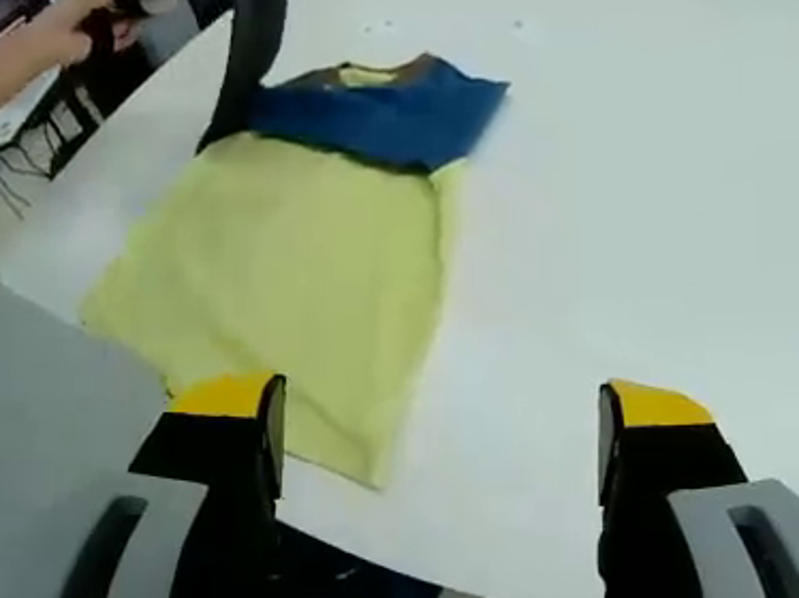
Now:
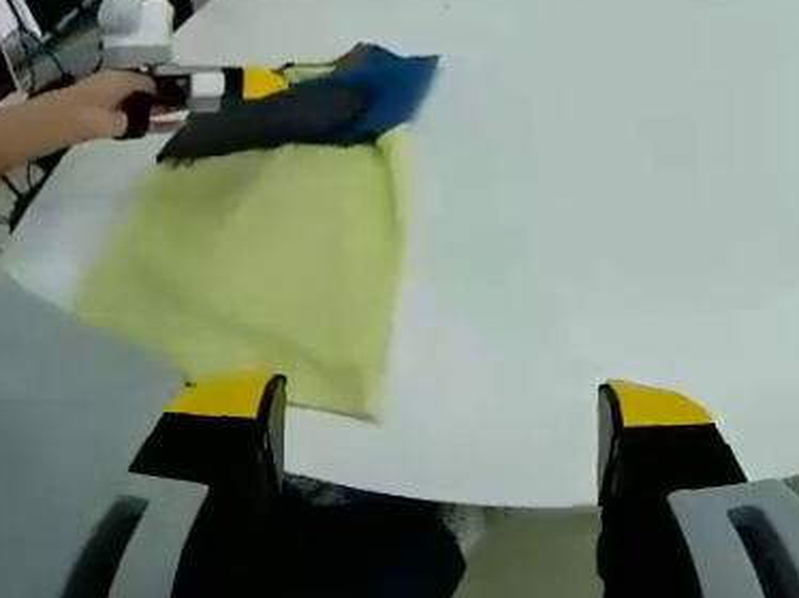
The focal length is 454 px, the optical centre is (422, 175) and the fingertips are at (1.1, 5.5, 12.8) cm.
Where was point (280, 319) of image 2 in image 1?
[301, 350]
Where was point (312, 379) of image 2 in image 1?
[324, 427]
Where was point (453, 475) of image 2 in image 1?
[458, 550]
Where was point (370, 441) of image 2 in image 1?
[374, 508]
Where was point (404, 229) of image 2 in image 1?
[445, 275]
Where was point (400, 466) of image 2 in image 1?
[404, 540]
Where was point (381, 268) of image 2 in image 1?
[414, 316]
